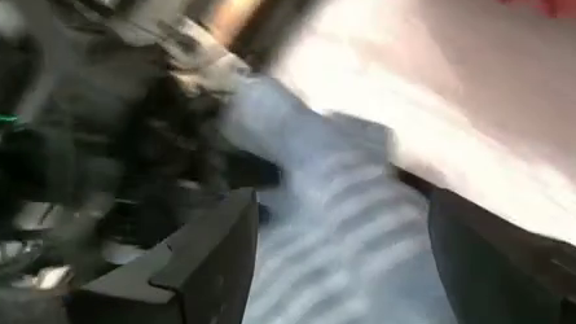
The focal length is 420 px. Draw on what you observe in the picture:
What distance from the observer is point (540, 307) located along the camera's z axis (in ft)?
0.207

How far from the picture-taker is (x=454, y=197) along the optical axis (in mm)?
98

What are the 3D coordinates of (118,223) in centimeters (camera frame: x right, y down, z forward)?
(-9.4, 3.4, 23.8)

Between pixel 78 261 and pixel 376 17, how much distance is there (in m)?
0.307

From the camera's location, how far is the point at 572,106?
0.246 m

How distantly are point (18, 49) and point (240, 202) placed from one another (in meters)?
0.246

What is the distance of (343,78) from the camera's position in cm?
38.0

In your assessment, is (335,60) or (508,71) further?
(335,60)

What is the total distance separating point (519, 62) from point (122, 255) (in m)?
0.279

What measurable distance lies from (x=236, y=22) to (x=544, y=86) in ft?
1.023

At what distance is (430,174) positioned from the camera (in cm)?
29.3

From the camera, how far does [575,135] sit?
0.241 metres

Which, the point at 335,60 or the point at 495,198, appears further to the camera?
the point at 335,60

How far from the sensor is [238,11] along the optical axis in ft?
1.506

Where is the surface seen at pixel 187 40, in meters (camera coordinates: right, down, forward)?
(-0.107, -0.129, 0.445)

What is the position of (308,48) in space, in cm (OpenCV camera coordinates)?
(2.2, -11.7, 42.8)

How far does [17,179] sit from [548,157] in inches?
12.31

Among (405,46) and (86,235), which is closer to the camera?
(86,235)

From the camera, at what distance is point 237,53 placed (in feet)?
1.521

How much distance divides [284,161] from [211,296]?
0.182 metres

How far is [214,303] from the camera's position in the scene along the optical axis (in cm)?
7.3
